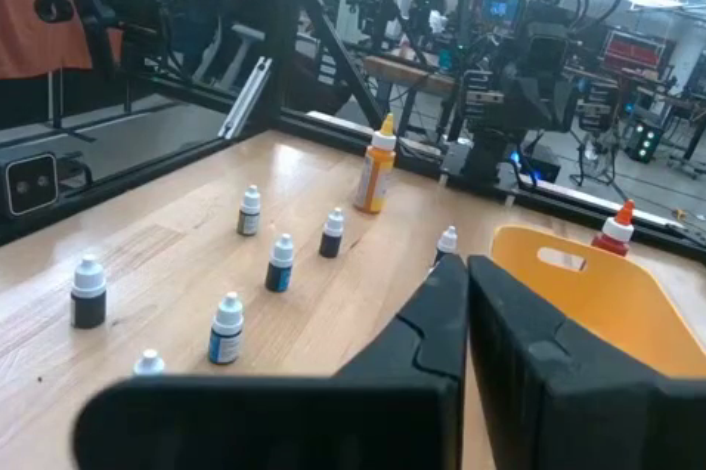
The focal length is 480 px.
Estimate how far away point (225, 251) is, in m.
0.424
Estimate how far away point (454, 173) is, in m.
0.749
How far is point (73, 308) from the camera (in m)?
0.292
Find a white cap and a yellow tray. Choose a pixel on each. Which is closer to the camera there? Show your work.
White cap: at (90, 272), depth ≈ 28.6 cm
Yellow tray: at (609, 294), depth ≈ 45.1 cm
Comparison: 28.6 < 45.1
Answer: white cap
